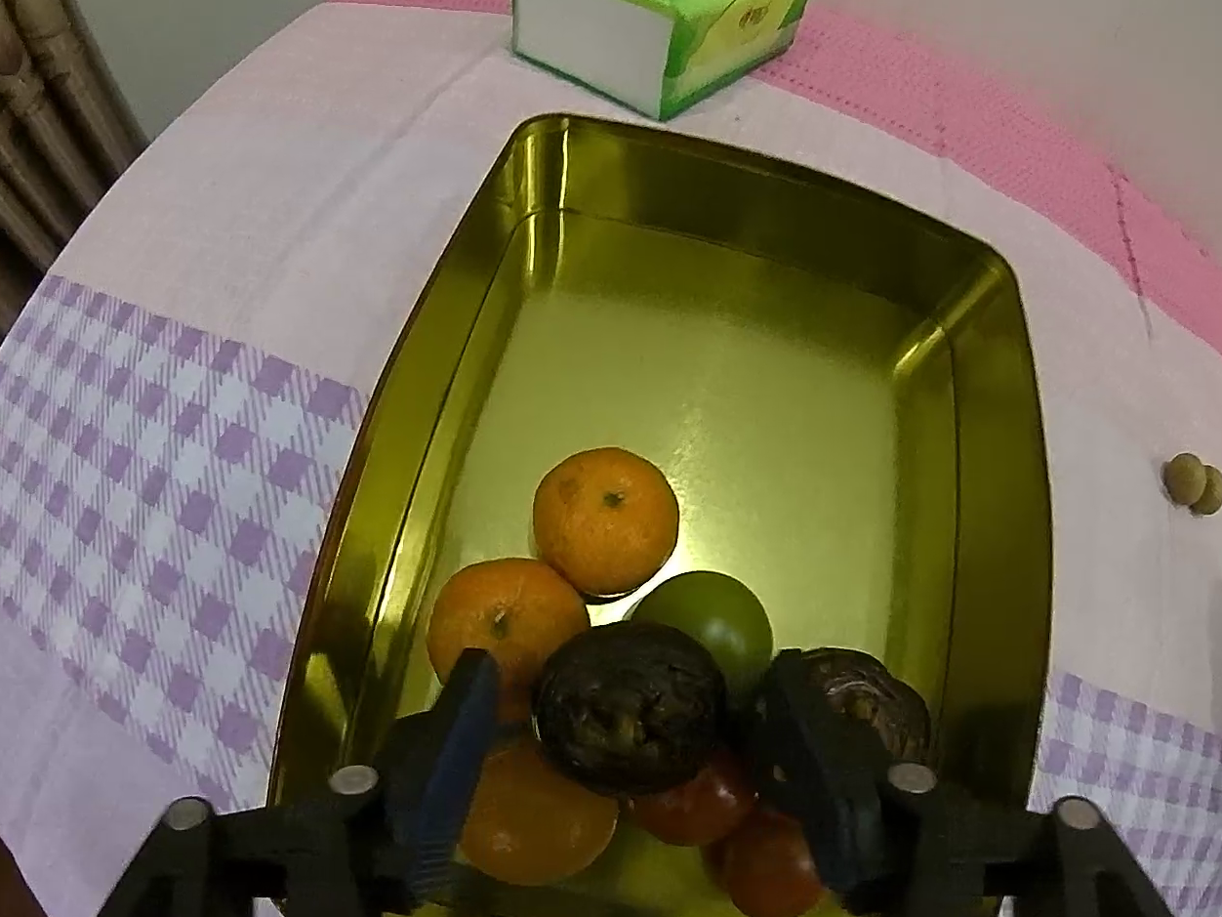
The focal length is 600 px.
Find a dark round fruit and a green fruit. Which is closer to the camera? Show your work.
Dark round fruit: pixel (629, 700), depth ≈ 10.9 cm
Green fruit: pixel (711, 608), depth ≈ 13.8 cm
Comparison: 10.9 < 13.8
Closer to the camera: dark round fruit
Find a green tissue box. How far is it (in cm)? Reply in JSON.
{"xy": [656, 18], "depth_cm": 18.5}
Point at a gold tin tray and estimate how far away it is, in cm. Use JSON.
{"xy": [819, 356], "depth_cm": 20.0}
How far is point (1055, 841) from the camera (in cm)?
5.5
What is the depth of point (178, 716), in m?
0.141
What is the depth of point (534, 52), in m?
0.234
